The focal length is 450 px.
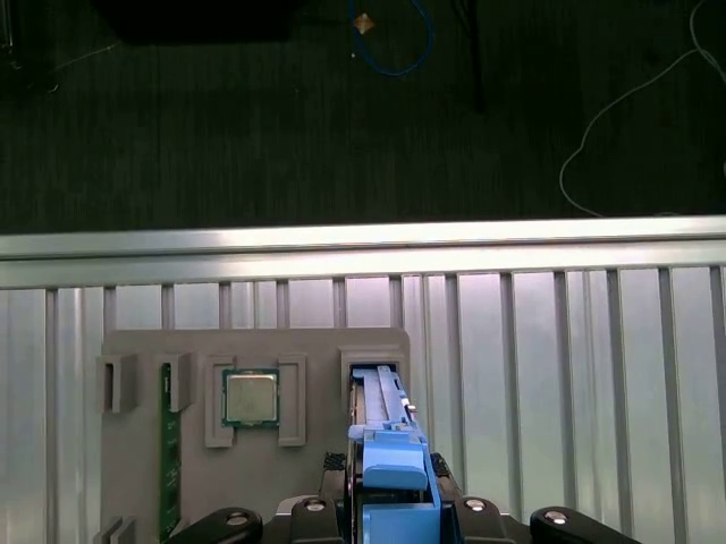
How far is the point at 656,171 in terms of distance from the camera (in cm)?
119.2

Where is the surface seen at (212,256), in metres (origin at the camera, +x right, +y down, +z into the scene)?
(-0.105, -0.014, 0.312)

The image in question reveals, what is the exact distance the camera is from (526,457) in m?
0.315

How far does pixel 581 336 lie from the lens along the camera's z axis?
32.1 cm

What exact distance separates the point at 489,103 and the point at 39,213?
1180mm

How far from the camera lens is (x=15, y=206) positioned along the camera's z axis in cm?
110.4

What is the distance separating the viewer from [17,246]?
0.996 feet

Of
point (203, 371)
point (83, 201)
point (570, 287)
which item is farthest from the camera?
point (83, 201)

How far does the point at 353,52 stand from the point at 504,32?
410mm

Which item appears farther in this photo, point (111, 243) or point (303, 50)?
point (303, 50)

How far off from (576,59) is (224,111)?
0.947m

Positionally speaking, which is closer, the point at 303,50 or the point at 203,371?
the point at 203,371

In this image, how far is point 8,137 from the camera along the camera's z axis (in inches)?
43.81

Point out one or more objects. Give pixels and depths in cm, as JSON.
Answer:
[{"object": "disk", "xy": [381, 408], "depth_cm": 19.4}, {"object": "green memory stick", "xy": [169, 453], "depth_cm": 28.3}, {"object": "stand", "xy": [148, 475], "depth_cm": 29.5}, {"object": "processor chip", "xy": [251, 398], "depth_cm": 28.9}]

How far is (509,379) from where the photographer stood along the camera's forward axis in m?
0.317

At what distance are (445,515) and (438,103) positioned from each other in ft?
3.890

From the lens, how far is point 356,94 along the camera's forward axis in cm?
115.5

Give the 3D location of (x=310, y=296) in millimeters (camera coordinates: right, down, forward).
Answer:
(-37, 13, 313)
